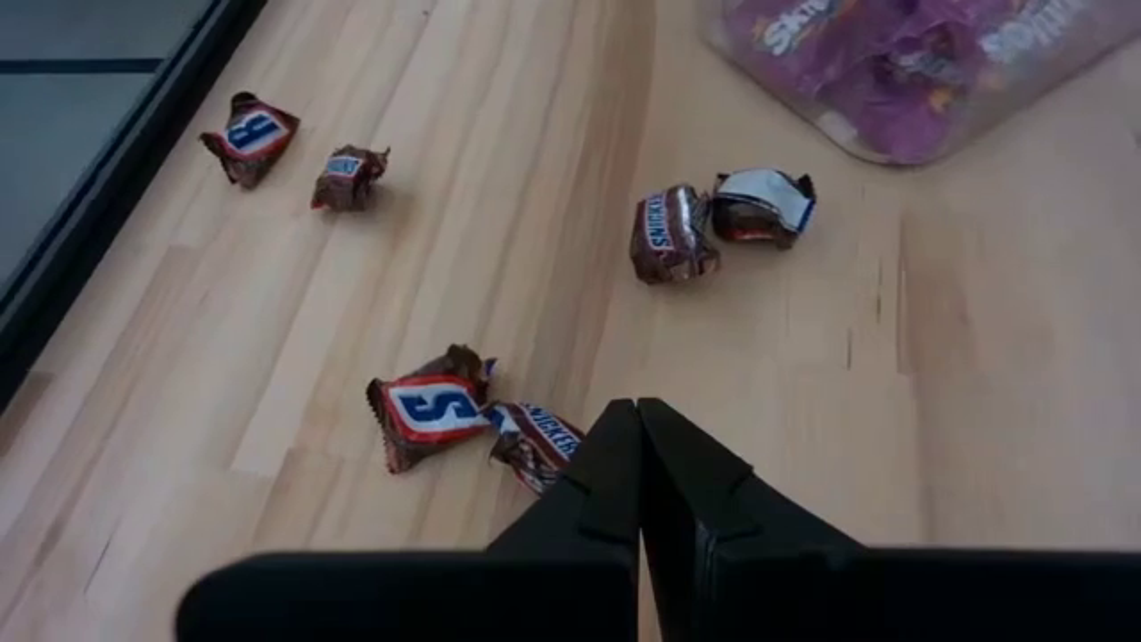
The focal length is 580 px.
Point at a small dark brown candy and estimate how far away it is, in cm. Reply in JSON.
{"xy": [671, 252], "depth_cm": 21.8}
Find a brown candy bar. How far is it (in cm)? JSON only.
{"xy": [762, 202], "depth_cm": 21.9}
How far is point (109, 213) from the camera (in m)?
0.306
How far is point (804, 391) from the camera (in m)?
0.205
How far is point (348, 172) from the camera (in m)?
0.264
